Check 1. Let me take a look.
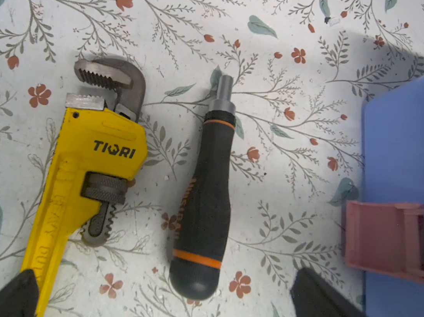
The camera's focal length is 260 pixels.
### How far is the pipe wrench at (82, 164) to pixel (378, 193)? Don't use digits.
twenty-three centimetres

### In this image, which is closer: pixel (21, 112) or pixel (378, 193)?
pixel (21, 112)

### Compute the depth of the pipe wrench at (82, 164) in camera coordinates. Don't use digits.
sixteen centimetres

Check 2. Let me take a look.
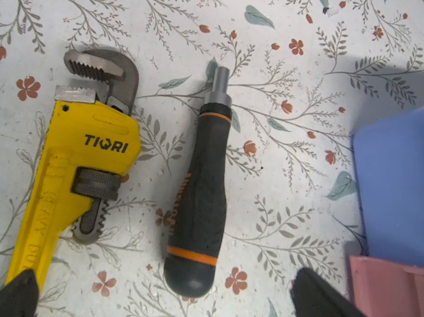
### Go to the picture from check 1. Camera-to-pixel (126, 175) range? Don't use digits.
sixteen centimetres

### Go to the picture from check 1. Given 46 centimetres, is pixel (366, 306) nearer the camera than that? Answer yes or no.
yes

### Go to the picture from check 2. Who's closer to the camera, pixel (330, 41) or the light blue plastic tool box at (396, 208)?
the light blue plastic tool box at (396, 208)

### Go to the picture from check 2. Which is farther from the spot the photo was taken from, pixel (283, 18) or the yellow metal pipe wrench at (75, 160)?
pixel (283, 18)

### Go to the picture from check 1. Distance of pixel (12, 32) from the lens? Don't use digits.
seventeen centimetres

